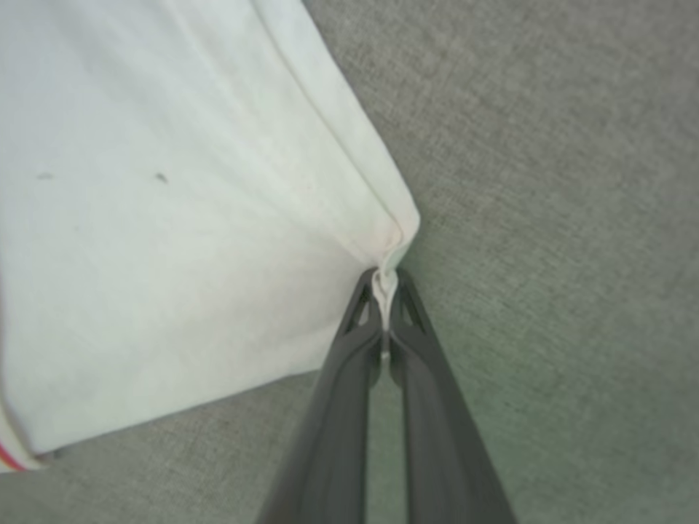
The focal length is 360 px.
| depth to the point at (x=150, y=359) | 10.0 cm |
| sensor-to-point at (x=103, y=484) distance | 10.8 cm |
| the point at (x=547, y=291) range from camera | 9.3 cm |
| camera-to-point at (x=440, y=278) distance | 9.2 cm |
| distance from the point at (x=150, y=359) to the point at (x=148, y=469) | 3.4 cm |
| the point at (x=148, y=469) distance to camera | 10.5 cm |
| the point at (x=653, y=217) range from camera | 8.9 cm |
